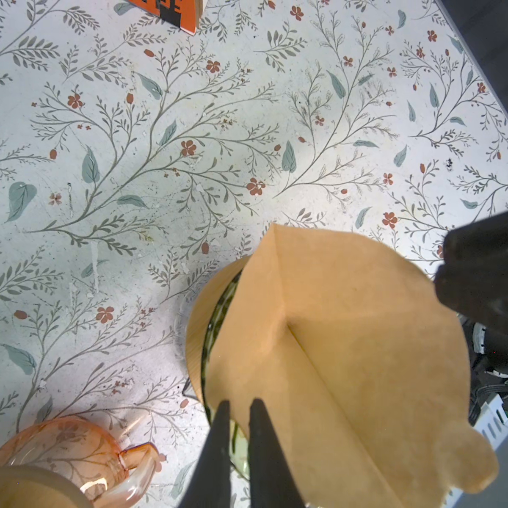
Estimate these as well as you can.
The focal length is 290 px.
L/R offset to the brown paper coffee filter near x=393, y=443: 6 cm right.
